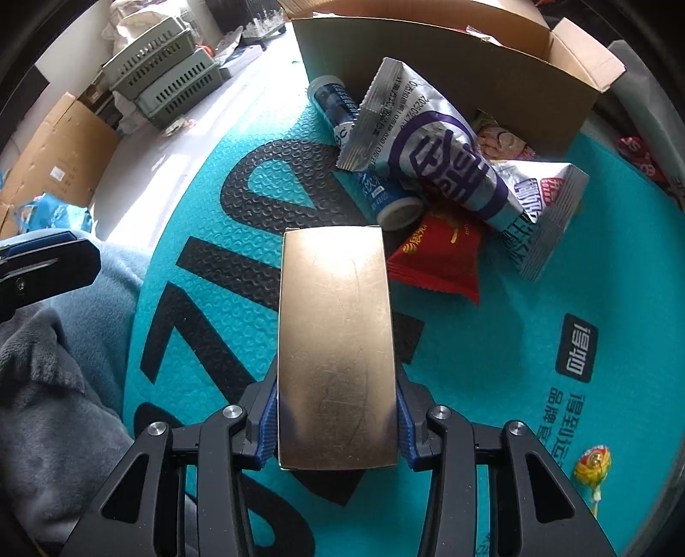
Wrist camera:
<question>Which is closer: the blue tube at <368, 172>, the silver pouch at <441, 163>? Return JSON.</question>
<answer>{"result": "silver pouch"}</answer>
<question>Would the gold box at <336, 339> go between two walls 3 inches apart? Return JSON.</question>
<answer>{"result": true}</answer>
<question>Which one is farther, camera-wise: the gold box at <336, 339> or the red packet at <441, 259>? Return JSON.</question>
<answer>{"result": "red packet"}</answer>
